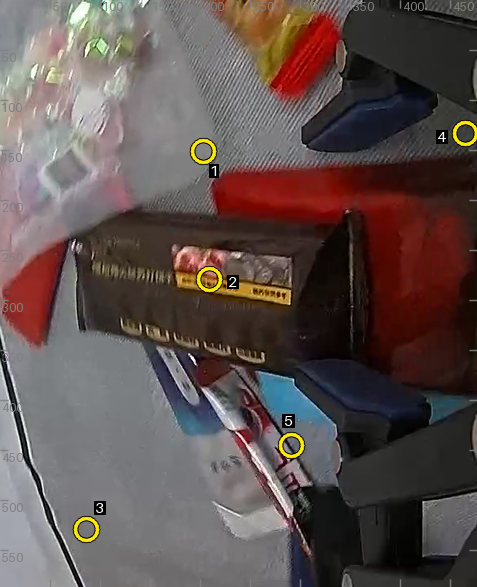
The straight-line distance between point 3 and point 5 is 0.175 meters.
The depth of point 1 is 0.193 meters.
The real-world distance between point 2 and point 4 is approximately 0.076 meters.
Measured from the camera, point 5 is 0.212 meters away.
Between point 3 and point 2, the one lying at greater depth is point 3.
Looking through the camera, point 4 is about 0.145 meters away.
